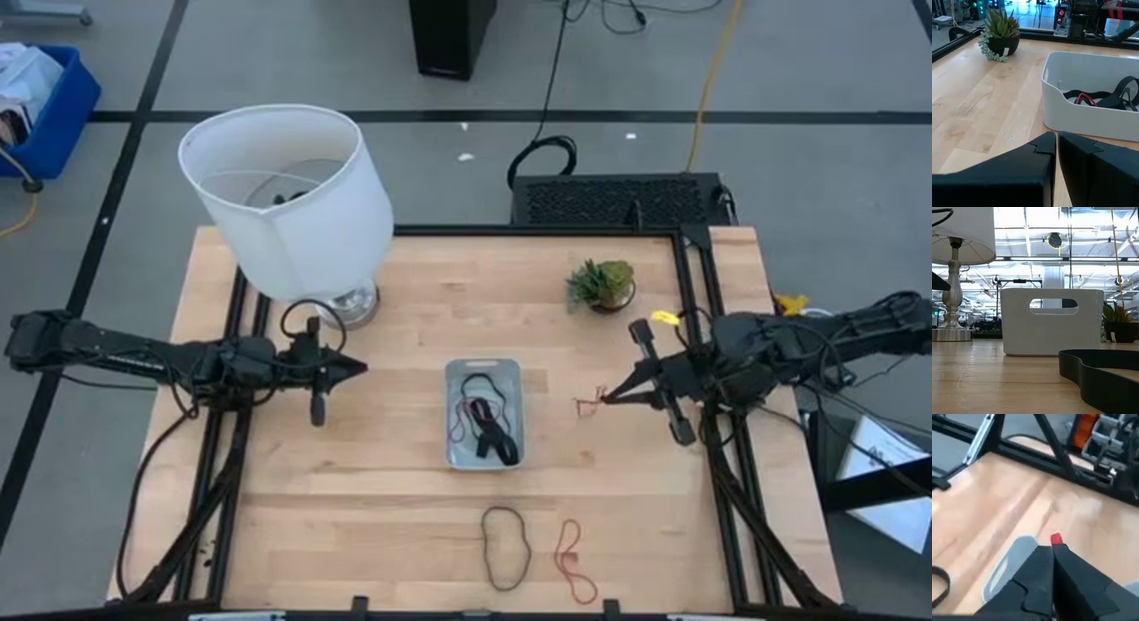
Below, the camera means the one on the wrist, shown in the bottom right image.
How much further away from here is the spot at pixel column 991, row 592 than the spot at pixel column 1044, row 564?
Approximately 26 cm.
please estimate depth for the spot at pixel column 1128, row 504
Approximately 71 cm.
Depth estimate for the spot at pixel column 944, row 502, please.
Approximately 54 cm.
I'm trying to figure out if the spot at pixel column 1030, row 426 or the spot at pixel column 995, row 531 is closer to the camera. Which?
The spot at pixel column 995, row 531.
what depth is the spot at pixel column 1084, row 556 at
Approximately 52 cm.
